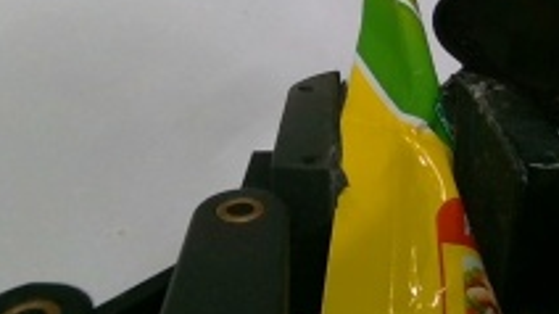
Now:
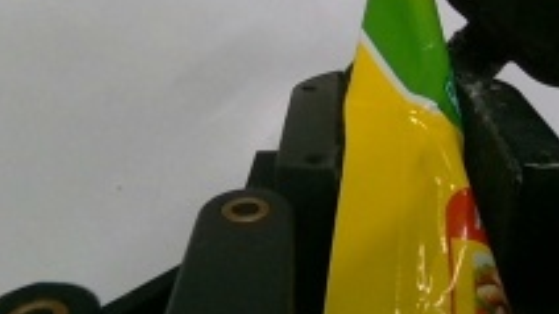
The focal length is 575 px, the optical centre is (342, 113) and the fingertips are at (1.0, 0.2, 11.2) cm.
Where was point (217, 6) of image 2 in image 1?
[218, 49]
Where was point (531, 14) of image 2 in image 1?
[524, 58]
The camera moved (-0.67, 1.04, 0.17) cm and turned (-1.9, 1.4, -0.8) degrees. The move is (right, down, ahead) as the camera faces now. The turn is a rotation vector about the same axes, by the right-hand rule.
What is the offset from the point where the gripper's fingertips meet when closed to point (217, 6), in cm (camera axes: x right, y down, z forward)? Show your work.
Same point in image 1: (218, 49)
Lens distortion: small
Corrected for the turn = (218, 49) rotated by (1.9, -1.4, 0.8) degrees = (204, 27)
Disparity in y = 27 − 6 = 21 px
Pixels from centre = 27 − 113 = -86 px
Depth = (focal length × move down − pixels from centre × move ahead) / disparity = (575 × 1.04 − (-86) × 0.17) / 21 = (598 − (-14.62)) / 21 = 612.62 / 21 = 29.2 cm
Right of the camera = (x − centre x) × depth / focal length = (217 − 342) × 29.2 / 575 = -6.3 cm
Down from the camera = (y − centre y) × depth / focal length = (6 − 113) × 29.2 / 575 = -5.4 cm
From the fingertips = (right, down, depth) − fingertips = (-6.3, -5.4, 29.2) − (1.0, 0.2, 11.2) = (-7.3, -5.6, 18.0) cm
Between the fingers? no
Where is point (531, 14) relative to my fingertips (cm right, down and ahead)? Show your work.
Same point in image 1: (524, 58)
Lens distortion: small
Corrected for the turn = (524, 58) rotated by (1.9, -1.4, 0.8) degrees = (510, 42)
Disparity in y = 42 − 14 = 28 px
Pixels from centre = 42 − 113 = -71 px
Depth = (focal length × move down − pixels from centre × move ahead) / disparity = (575 × 1.04 − (-71) × 0.17) / 28 = (598 − (-12.07)) / 28 = 610.07 / 28 = 21.8 cm
Right of the camera = (x − centre x) × depth / focal length = (531 − 342) × 21.8 / 575 = 7.2 cm
Down from the camera = (y − centre y) × depth / focal length = (14 − 113) × 21.8 / 575 = -3.8 cm
From the fingertips = (right, down, depth) − fingertips = (7.2, -3.8, 21.8) − (1.0, 0.2, 11.2) = (6.2, -4.0, 10.6) cm
Between the fingers? no
